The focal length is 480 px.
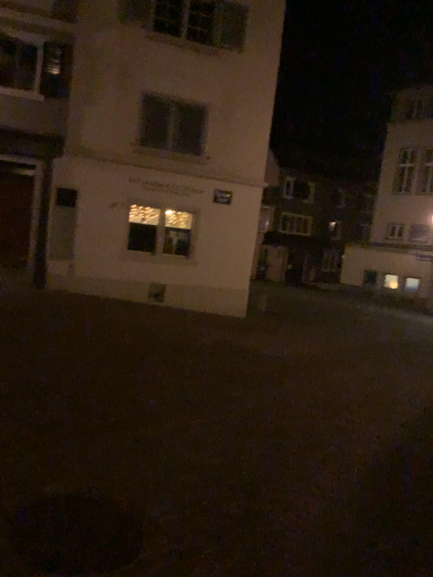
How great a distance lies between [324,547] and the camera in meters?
2.99

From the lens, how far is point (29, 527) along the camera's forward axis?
102 inches

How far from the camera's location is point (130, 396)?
4.88 metres

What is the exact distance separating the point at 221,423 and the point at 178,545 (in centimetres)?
199

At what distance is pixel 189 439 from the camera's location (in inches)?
164

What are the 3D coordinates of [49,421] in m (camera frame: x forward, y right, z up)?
(3.95, -1.36, -1.14)

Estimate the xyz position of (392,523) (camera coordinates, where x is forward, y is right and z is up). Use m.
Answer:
(3.41, 1.25, -1.71)

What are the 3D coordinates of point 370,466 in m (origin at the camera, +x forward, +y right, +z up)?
(4.37, 1.40, -1.67)

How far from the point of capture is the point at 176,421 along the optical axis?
4.50 metres

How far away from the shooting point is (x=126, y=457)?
360 cm

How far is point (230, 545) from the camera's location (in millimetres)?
2791

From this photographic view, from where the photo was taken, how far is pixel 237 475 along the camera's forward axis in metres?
3.69

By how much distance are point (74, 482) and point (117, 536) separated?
1.95 feet

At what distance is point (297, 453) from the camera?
4359mm
